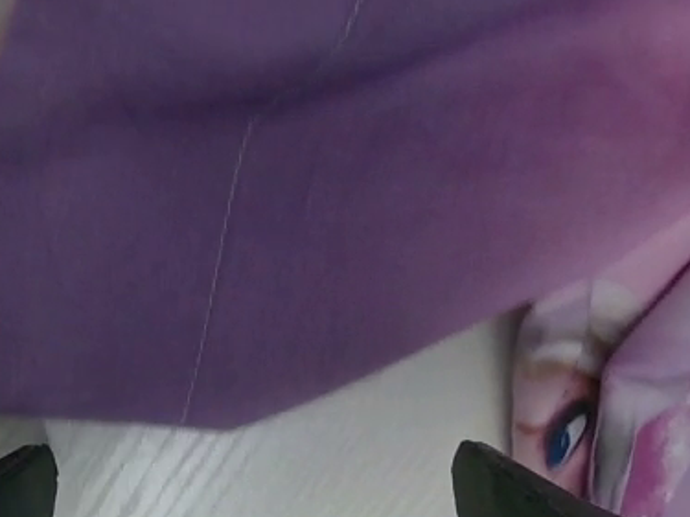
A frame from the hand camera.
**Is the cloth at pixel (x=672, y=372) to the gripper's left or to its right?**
Right!

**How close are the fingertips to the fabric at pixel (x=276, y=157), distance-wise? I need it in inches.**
2.4 in.

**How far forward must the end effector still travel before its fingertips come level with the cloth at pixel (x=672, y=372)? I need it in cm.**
4.0 cm more.

